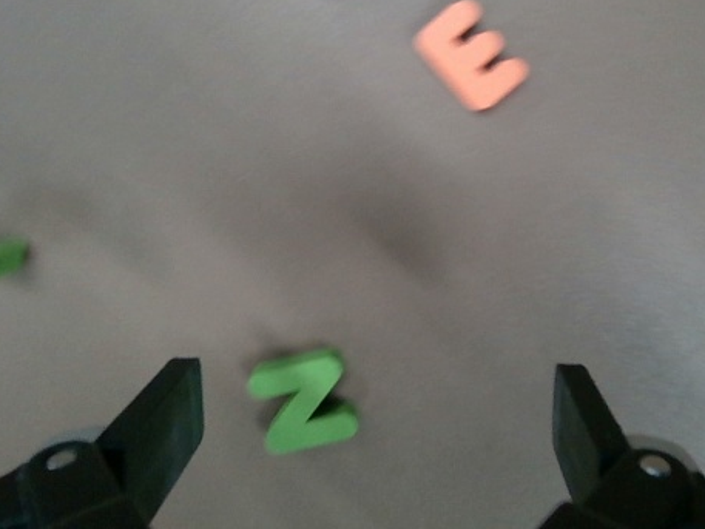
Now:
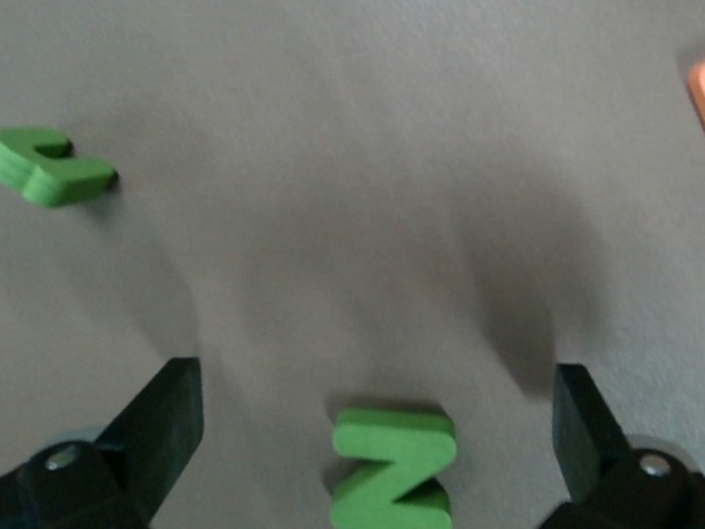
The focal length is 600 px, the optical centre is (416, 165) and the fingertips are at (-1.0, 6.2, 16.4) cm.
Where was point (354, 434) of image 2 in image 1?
[264, 379]
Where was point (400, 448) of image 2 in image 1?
[301, 378]
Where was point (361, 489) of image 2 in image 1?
[283, 418]
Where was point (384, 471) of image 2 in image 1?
[295, 399]
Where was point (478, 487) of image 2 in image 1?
[373, 389]
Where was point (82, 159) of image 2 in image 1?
out of view
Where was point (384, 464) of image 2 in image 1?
[294, 395]
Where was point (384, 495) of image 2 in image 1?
[301, 417]
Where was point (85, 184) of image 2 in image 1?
[4, 259]
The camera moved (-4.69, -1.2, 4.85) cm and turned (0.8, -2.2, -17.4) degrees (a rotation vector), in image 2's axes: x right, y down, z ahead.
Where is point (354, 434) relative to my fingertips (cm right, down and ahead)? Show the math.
In image 1: (264, 379)
Lens distortion: small
Corrected for the turn = (264, 379) rotated by (-0.8, 2.2, 17.4) degrees = (230, 334)
Parallax in x = 230 - 354 = -124 px
Pixels from centre = 230 - 416 = -186 px
Depth = (focal length × move right - pixels from centre × move ahead) / parallax = (600 × (-4.69) - (-186) × 4.85) / (-124) = (-2814 - (-902.1)) / (-124) = -1911.9 / (-124) = 15.4 cm
Right of the camera = (x - centre x) × depth / focal length = (354 - 416) × 15.4 / 600 = -1.6 cm
Down from the camera = (y - centre y) × depth / focal length = (434 - 165) × 15.4 / 600 = 6.9 cm
Offset = (right, down, depth) - fingertips = (-1.6, 6.9, 15.4) - (-1.0, 6.2, 16.4) = (-0.6, 0.7, -1.0) cm
Between the fingers? yes
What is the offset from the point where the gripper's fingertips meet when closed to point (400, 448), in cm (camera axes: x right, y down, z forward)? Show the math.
In image 1: (301, 378)
Lens distortion: small
Corrected for the turn = (301, 378) rotated by (-0.8, 2.2, 17.4) degrees = (265, 345)
Parallax in x = 265 - 400 = -135 px
Pixels from centre = 265 - 416 = -151 px
Depth = (focal length × move right - pixels from centre × move ahead) / parallax = (600 × (-4.69) - (-151) × 4.85) / (-135) = (-2814 - (-732.35)) / (-135) = -2081.65 / (-135) = 15.4 cm
Right of the camera = (x - centre x) × depth / focal length = (400 - 416) × 15.4 / 600 = -0.4 cm
Down from the camera = (y - centre y) × depth / focal length = (448 - 165) × 15.4 / 600 = 7.3 cm
Offset = (right, down, depth) - fingertips = (-0.4, 7.3, 15.4) - (-1.0, 6.2, 16.4) = (0.6, 1.1, -1.0) cm
Between the fingers? maybe
